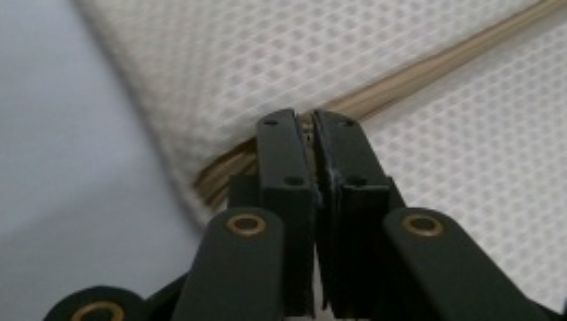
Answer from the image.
The camera sees pixel (561, 243) at a depth of 12.7 centimetres.
The camera sees pixel (46, 3) at a depth of 12.0 centimetres.
The camera sees pixel (507, 147) at a depth of 13.1 centimetres.
The camera sees pixel (533, 62) at a depth of 15.1 centimetres.
